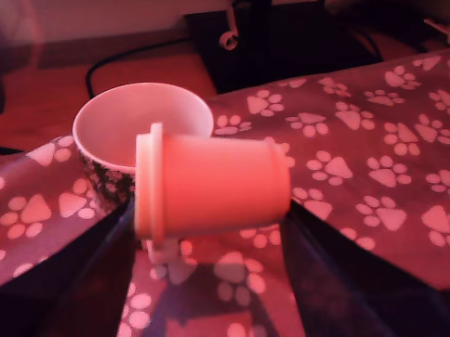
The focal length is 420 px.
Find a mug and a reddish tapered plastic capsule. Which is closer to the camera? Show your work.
Mug: at (109, 131), depth ≈ 27.8 cm
Reddish tapered plastic capsule: at (211, 183), depth ≈ 10.4 cm
Comparison: 10.4 < 27.8
Closer to the camera: reddish tapered plastic capsule
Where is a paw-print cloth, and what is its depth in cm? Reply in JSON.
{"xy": [374, 160], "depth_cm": 32.9}
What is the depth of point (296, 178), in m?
0.314
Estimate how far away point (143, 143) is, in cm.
10.7
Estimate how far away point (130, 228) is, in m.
0.112
